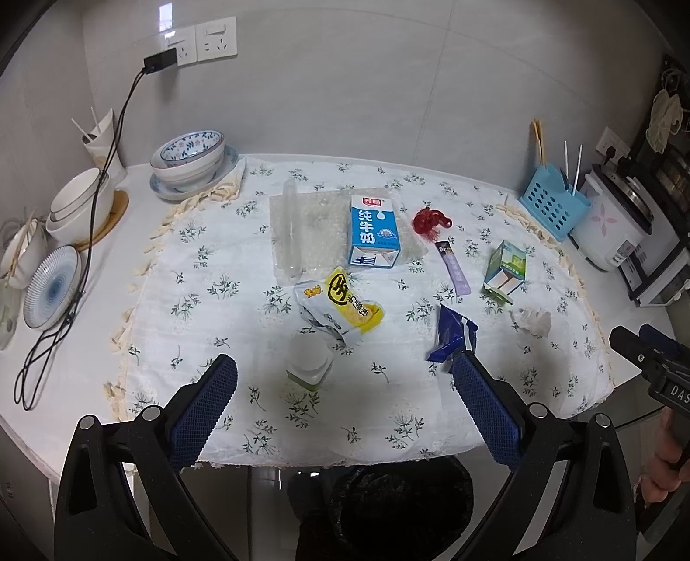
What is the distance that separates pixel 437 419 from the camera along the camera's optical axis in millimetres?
267

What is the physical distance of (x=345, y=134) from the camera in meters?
0.508

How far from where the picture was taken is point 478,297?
375mm

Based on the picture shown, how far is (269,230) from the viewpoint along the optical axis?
404 mm

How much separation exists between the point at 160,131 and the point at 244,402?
0.609m

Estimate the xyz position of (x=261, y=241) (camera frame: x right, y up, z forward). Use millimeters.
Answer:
(-125, 58, 387)

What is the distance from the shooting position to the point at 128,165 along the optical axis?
0.500 m

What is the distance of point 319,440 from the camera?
0.244 metres

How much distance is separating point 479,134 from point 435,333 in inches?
18.17

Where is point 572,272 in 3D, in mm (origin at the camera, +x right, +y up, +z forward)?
(503, 20, 437)

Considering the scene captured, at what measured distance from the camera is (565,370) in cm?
31.2

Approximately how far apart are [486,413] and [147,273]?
0.432 m

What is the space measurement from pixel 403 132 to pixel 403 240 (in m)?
0.267

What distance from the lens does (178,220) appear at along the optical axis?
1.260 feet

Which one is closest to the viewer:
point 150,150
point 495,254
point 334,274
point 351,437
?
point 351,437

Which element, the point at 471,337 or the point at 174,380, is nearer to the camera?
the point at 174,380

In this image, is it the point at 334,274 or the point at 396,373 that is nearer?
the point at 396,373
